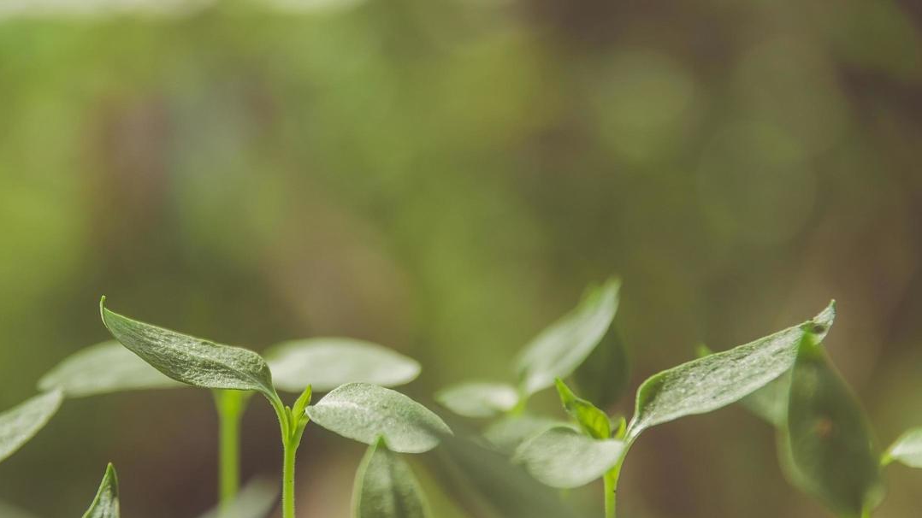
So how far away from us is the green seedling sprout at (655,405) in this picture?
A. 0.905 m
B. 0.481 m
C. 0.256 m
C
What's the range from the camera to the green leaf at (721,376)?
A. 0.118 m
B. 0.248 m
B
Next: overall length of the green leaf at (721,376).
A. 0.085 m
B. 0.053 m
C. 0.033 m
C
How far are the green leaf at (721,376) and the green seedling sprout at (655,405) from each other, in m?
0.012 m
